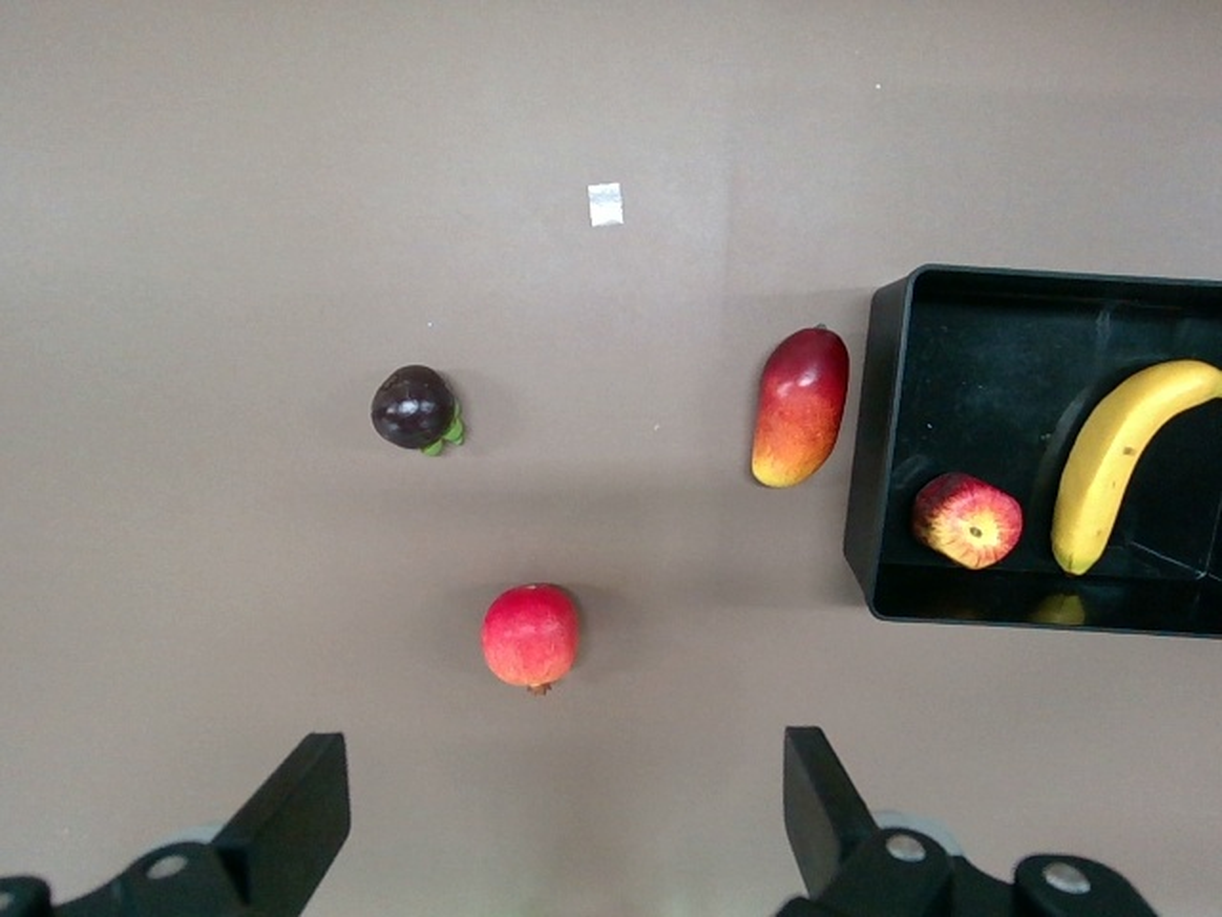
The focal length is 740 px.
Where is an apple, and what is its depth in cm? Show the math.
Position in the image: (965, 520)
Edge pixels: (945, 557), (987, 484)
Size in pixels = √((987 - 945)² + (557 - 484)²) = 84 px
True size ≈ 6.2 cm
Distance = focal length × true size / size in pixels = 740 × 6.2 / 84 = 54.6 cm
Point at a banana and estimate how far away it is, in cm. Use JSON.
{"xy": [1117, 459], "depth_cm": 54.4}
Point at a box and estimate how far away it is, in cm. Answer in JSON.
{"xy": [888, 459], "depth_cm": 50.1}
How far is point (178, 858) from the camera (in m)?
0.10
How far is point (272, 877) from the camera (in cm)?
11.7
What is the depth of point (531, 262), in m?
0.56
